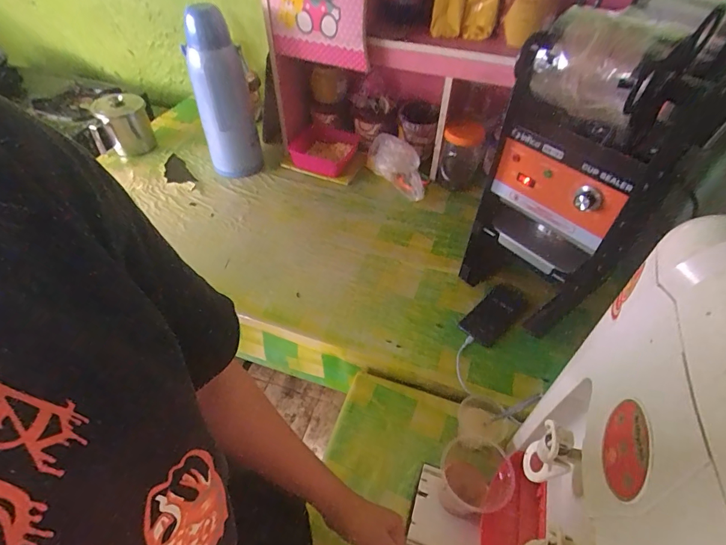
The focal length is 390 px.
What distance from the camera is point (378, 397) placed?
2.226 feet

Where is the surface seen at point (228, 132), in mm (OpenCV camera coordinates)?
(-343, -357, 995)

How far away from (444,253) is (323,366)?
37.4 centimetres

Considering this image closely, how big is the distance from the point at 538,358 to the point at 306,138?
88.4 centimetres

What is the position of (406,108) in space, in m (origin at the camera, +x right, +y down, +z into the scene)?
(0.116, -0.434, 1.039)

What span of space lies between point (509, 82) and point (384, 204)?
0.391 meters

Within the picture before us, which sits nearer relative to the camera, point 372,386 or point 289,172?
point 372,386

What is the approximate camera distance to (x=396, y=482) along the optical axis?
0.592 metres

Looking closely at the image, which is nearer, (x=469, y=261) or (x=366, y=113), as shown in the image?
(x=469, y=261)

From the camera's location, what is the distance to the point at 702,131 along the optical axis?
1.820 feet

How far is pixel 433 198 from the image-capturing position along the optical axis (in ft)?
3.407

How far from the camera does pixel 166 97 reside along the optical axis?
149.8cm

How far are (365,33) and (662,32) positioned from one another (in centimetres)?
65.5

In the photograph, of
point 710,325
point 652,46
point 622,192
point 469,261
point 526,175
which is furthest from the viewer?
point 469,261

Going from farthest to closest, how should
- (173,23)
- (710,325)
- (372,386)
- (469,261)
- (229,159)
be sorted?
(173,23)
(229,159)
(469,261)
(372,386)
(710,325)

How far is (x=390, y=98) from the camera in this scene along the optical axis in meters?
1.048

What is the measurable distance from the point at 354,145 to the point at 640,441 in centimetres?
104.2

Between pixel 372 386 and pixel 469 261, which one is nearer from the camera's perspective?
pixel 372 386

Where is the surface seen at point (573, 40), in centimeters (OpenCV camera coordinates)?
(26.3, -29.0, 49.0)

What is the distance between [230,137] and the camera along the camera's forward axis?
101.0cm

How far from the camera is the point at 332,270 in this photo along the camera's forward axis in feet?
2.809

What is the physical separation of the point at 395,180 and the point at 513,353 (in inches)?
21.51

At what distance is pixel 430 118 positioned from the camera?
1.002m
